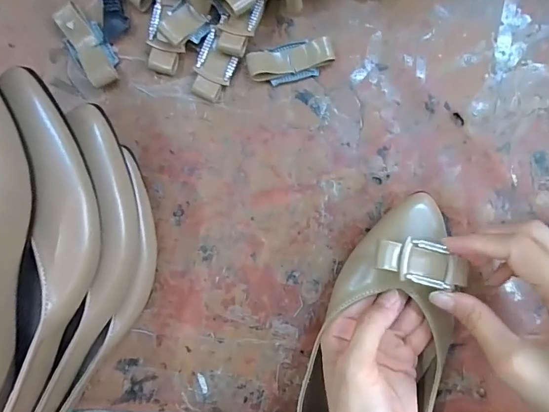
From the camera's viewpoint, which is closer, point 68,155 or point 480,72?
point 68,155

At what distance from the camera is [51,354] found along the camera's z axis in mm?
233

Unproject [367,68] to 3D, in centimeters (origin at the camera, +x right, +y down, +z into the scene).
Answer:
(7.2, -10.6, 28.4)

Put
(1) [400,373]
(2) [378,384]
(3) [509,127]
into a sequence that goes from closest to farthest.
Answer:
(2) [378,384]
(1) [400,373]
(3) [509,127]

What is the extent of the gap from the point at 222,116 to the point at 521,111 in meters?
0.23

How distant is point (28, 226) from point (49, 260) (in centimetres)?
2.1

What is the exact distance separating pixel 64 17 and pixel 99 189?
0.473ft

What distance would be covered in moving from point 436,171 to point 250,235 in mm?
154

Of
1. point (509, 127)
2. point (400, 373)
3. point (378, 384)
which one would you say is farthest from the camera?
point (509, 127)

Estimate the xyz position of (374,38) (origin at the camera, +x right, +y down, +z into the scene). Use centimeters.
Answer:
(7.8, -13.0, 28.4)

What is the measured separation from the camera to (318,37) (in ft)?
0.93

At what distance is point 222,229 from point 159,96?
0.11 meters

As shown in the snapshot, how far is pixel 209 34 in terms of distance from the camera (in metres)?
0.28

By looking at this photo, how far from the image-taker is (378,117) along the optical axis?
0.29 metres

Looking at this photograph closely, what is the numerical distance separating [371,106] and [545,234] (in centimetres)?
14.9

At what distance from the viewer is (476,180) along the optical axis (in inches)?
11.02

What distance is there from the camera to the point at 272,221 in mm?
293

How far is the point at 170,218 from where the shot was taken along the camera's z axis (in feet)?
0.98

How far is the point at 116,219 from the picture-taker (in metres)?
0.25

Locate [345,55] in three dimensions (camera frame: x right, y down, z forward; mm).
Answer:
(55, -116, 284)

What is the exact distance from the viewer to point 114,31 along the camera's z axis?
292 millimetres

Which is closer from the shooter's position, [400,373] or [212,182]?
[400,373]
